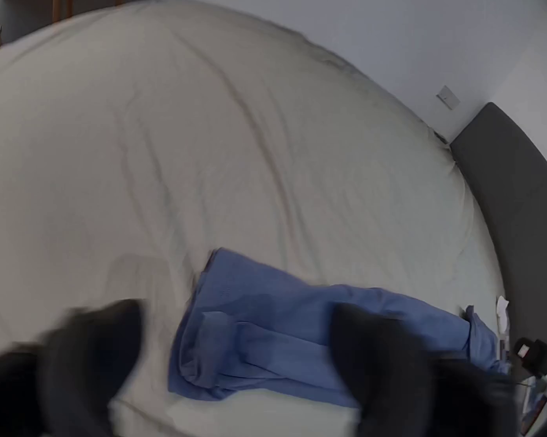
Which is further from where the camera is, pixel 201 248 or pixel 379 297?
pixel 379 297

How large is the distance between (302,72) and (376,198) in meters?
0.455

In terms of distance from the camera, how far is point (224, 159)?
9.82 inches

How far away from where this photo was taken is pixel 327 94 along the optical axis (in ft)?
1.763

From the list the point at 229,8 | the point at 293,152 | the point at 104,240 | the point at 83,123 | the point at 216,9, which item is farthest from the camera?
the point at 229,8

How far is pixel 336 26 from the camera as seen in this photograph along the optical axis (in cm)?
89.6

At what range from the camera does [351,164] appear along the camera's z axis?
0.377 m

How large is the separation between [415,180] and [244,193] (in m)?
0.494

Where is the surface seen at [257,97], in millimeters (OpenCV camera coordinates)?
(-23, -217, 362)

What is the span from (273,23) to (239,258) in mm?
1334

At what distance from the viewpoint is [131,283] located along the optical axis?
14.5 cm

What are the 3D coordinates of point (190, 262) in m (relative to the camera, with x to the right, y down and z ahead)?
(-0.068, 0.038, 0.177)

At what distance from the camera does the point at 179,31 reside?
1.399ft

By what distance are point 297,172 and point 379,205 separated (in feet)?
0.529

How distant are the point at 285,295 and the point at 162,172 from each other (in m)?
0.170

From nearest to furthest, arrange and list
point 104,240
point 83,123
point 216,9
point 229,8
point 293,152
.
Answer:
1. point 104,240
2. point 83,123
3. point 293,152
4. point 216,9
5. point 229,8

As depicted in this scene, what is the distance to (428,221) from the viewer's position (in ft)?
1.415

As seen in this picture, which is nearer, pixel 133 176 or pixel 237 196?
pixel 133 176

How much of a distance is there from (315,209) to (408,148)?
0.566 metres

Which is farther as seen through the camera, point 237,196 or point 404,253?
point 404,253

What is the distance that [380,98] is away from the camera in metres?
0.862

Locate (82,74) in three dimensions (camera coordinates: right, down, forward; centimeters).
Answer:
(-30.3, -23.4, 21.6)

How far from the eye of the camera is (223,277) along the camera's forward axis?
0.181 m
